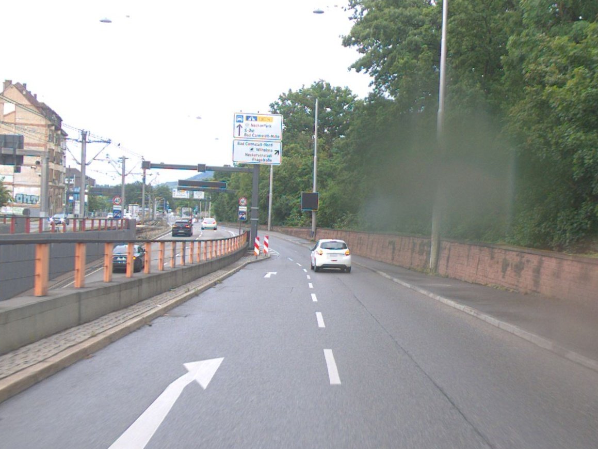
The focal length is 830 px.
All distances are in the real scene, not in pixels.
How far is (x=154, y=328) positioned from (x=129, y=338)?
4.01 feet

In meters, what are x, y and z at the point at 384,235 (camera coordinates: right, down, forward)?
(5.02, 0.62, 48.65)

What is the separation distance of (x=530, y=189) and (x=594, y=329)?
12234 millimetres

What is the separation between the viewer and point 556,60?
2398cm

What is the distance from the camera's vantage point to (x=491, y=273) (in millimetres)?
27107

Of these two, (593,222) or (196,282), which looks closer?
(593,222)

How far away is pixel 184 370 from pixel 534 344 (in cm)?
557

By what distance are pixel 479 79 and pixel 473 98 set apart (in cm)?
275

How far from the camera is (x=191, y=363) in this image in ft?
33.7

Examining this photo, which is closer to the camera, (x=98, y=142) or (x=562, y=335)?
(x=562, y=335)

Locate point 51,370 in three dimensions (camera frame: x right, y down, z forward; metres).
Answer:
(-2.66, 1.50, 9.17)

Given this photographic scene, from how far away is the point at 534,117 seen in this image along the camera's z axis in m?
24.5

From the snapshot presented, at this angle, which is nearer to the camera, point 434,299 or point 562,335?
point 562,335

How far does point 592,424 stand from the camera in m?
6.88

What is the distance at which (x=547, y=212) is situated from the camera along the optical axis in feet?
80.1

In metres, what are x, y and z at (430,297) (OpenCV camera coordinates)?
(3.62, 1.91, 22.79)

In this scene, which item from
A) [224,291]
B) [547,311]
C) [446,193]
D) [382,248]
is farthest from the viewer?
[382,248]

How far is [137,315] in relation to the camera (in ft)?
49.1

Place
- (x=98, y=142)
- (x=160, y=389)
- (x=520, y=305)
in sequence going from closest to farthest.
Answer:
(x=160, y=389) → (x=520, y=305) → (x=98, y=142)

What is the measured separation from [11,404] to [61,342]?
123 inches

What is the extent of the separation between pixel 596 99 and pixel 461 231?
1580cm

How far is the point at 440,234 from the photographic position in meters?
38.8

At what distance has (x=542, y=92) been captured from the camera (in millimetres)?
23816
